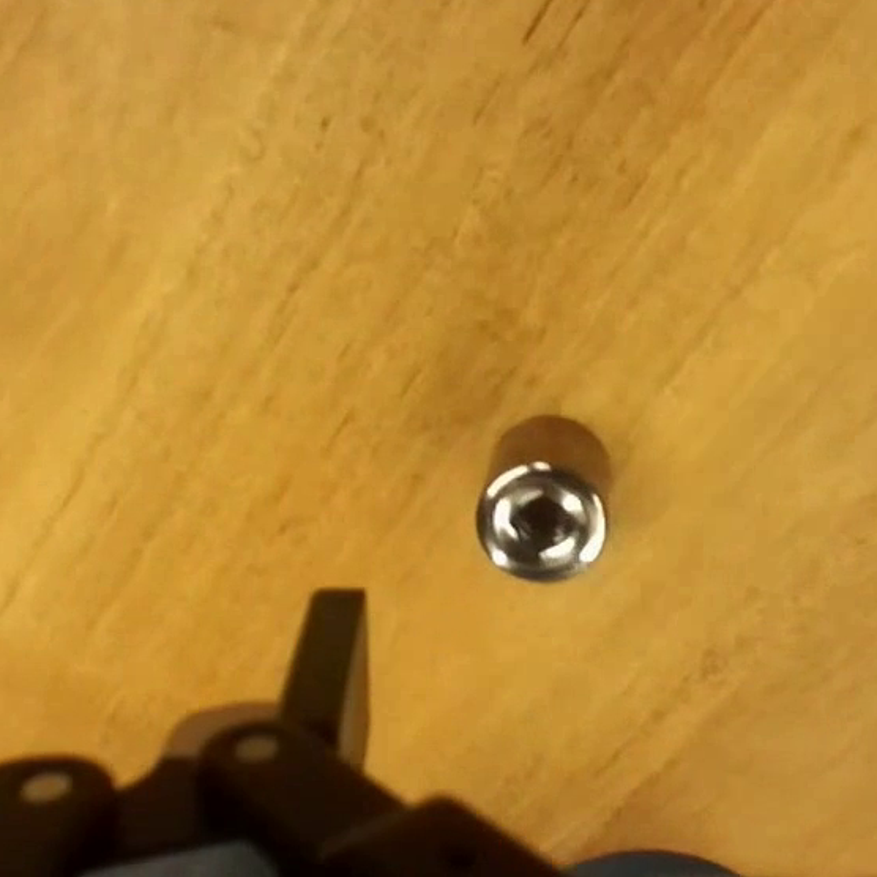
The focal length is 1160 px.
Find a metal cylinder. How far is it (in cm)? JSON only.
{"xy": [543, 516], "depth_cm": 23.0}
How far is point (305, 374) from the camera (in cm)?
25.6
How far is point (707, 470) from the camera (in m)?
0.25
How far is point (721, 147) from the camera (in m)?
0.23
